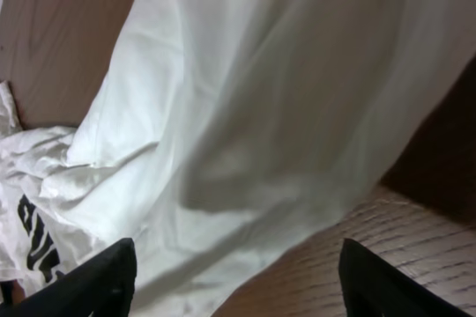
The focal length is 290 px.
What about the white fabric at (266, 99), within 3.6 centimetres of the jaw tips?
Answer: No
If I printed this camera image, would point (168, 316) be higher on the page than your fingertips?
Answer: No
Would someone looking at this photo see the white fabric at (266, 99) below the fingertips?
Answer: No
